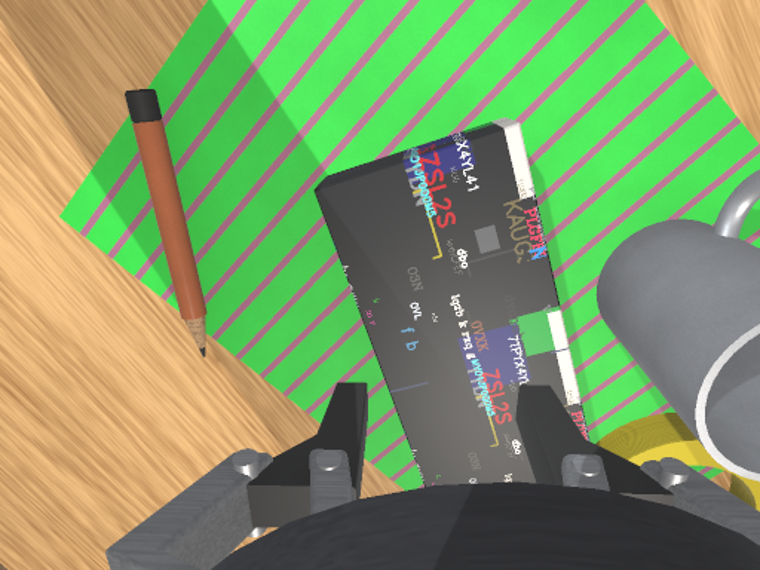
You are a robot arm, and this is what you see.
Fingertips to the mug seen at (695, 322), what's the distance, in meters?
0.115
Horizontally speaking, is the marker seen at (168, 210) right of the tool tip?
no
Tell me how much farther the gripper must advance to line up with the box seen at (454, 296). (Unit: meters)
0.110
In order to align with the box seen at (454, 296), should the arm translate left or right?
right
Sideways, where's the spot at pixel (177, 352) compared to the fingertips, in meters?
0.140 to the left
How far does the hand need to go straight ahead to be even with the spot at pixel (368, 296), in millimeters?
111
